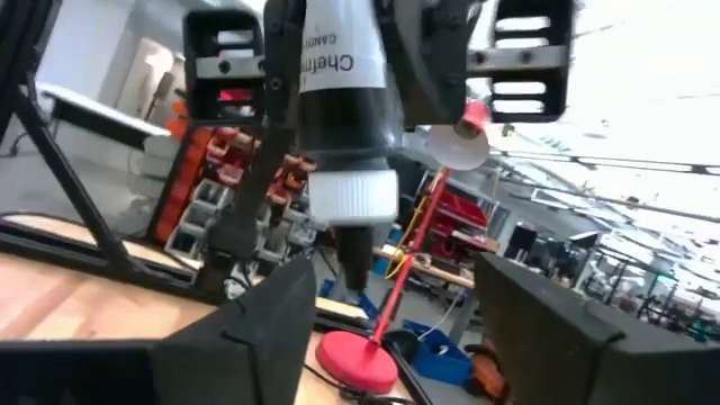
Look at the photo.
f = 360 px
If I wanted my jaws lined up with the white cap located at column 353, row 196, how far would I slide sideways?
left 1.3 centimeters
